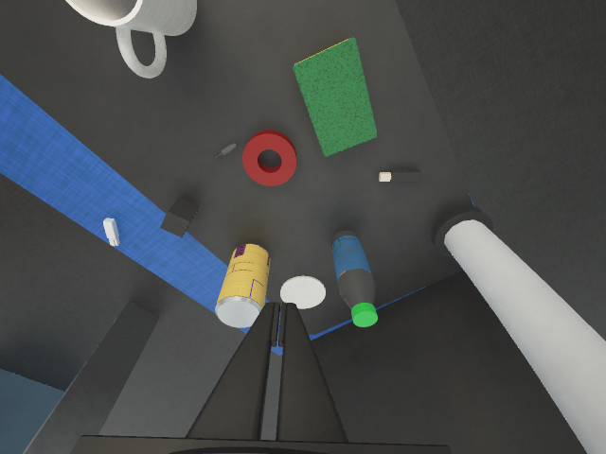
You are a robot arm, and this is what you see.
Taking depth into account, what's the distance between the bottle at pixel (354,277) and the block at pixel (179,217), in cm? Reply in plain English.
It's about 25.3 centimetres.

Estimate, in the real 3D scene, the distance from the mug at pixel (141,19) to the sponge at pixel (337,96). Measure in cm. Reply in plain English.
Approximately 18.7 centimetres.

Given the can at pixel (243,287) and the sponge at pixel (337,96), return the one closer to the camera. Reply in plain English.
The sponge is nearer.

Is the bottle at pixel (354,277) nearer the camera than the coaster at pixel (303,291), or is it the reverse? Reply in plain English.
The bottle is nearer the lens.

